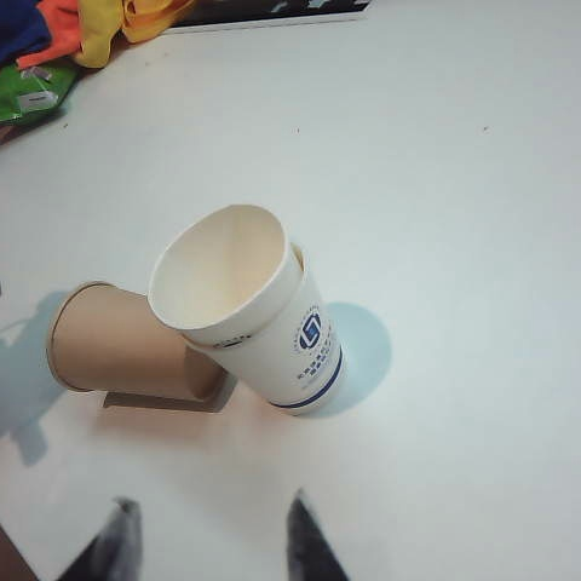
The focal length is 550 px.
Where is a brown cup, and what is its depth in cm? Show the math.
Pixel: (107, 341)
Edge pixels: (132, 393), (141, 295)
Size in pixels = sqrt((141 - 132)^2 + (393 - 295)^2) = 98 px
Physical size ≈ 6.1 cm
Depth = focal length * physical size / size in pixels = 550 * 6.1 / 98 = 34.2 cm
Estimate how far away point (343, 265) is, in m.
0.368
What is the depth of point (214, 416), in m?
0.337
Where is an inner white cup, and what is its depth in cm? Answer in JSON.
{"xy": [228, 275], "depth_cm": 29.2}
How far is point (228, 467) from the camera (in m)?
0.310
